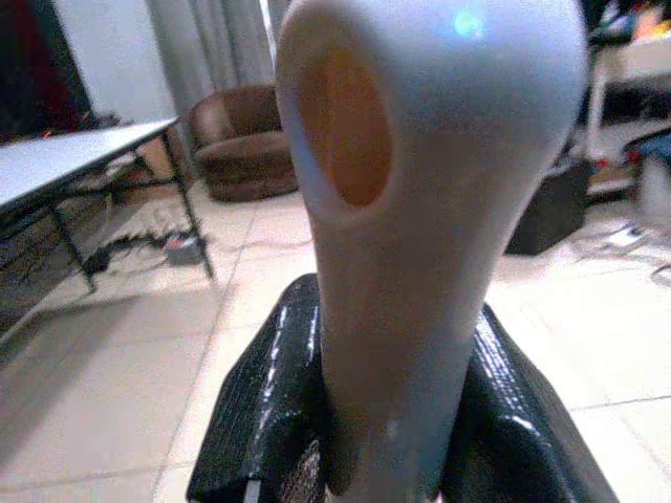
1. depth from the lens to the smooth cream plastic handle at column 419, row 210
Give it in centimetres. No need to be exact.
5 centimetres
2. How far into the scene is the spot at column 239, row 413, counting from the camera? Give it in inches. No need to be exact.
2 inches
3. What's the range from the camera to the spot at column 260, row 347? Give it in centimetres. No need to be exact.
6 centimetres
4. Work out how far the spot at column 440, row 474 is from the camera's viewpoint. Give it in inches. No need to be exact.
3 inches
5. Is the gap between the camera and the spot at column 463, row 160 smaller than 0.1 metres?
Yes
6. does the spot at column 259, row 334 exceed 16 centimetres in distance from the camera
No
